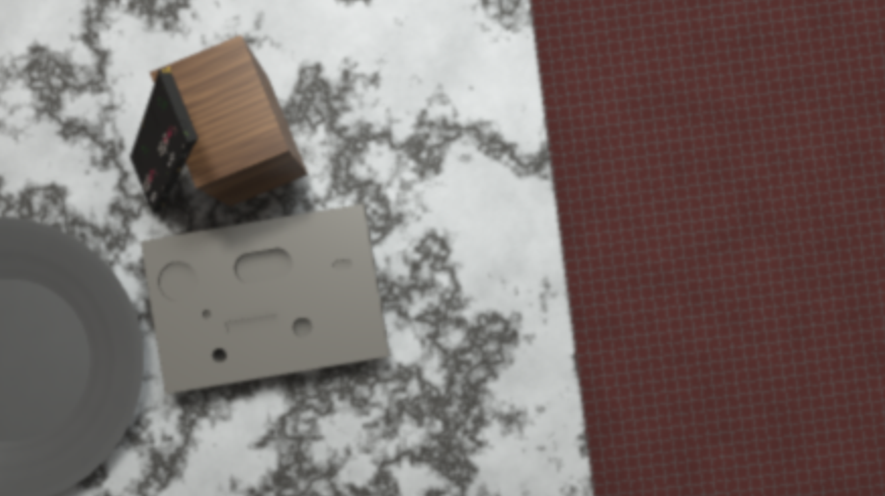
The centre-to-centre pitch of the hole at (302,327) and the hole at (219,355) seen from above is 69 mm.
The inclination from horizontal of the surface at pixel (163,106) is 63 degrees.
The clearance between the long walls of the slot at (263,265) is 24 mm.
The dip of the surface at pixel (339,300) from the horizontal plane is 0 degrees.
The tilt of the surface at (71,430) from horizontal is 19 degrees.
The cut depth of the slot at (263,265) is 8 mm.
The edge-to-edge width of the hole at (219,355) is 12 mm.
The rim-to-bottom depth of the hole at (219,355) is 17 mm.
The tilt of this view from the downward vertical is 4 degrees.
